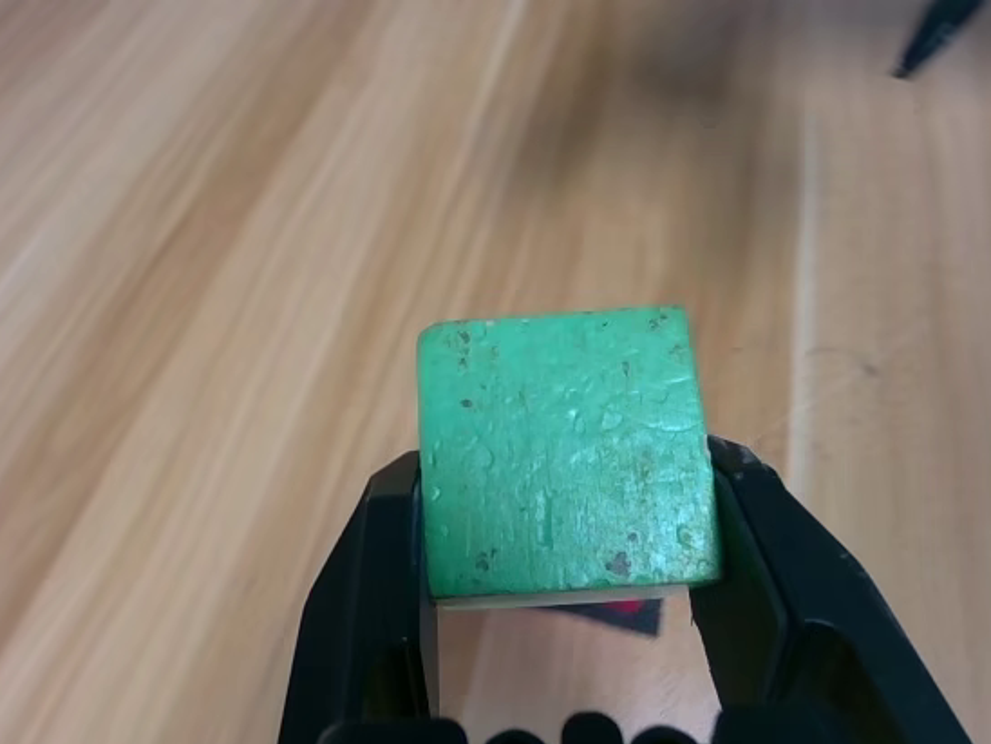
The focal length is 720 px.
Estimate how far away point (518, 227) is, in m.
0.286
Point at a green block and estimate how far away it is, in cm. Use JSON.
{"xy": [566, 451], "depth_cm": 10.1}
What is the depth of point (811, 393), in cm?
24.0
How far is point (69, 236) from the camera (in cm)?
29.9
